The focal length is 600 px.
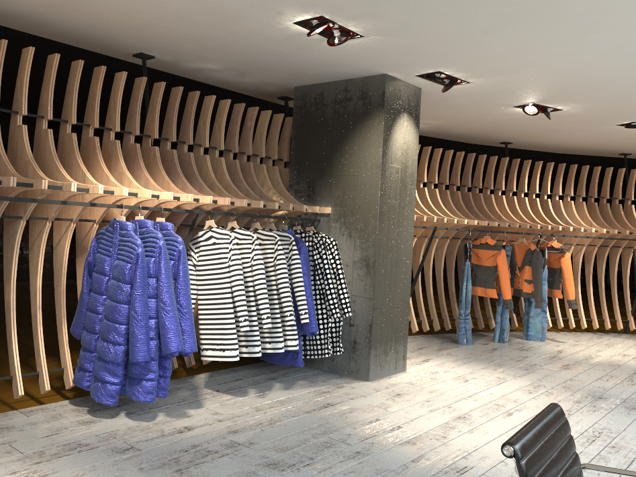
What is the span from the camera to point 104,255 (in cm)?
414

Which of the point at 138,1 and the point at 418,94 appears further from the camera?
the point at 418,94

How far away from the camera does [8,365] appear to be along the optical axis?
17.4 feet

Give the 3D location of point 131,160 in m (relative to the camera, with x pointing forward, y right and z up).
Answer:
(4.89, -1.53, 0.65)

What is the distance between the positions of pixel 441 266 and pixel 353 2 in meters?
5.03

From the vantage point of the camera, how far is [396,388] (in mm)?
5207

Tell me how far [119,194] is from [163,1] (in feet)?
4.29

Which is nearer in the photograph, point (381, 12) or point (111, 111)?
point (381, 12)

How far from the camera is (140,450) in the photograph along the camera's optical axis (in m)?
3.52

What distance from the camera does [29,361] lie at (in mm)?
5488

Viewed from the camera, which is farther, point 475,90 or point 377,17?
point 475,90

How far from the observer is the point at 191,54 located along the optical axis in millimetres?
5042

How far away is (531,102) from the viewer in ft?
20.1

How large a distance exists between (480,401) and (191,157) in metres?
3.23

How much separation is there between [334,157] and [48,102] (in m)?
2.53

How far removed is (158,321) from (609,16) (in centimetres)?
357

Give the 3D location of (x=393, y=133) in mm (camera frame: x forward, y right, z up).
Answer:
(5465, 700, 966)

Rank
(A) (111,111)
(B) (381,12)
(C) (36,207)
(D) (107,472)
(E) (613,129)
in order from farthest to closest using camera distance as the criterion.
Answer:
(E) (613,129)
(A) (111,111)
(C) (36,207)
(B) (381,12)
(D) (107,472)

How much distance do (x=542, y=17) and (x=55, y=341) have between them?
5.57 m

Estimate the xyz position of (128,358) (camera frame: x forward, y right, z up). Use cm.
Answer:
(412, -130, -83)

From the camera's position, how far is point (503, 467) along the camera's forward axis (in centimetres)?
355

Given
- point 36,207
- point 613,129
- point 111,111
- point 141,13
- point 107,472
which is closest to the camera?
point 107,472

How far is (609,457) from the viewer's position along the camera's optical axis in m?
3.82
